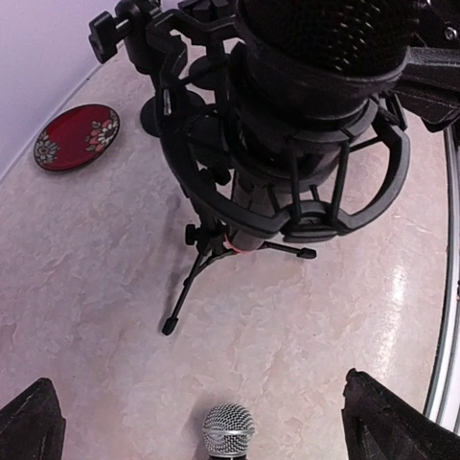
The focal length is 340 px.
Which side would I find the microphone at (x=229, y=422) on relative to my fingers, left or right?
The lateral correction needed for the microphone at (x=229, y=422) is to the right.

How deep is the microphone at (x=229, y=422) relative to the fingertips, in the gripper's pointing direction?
Measured along the approach axis, the fingertips are short of the microphone at (x=229, y=422) by 0.106 meters.

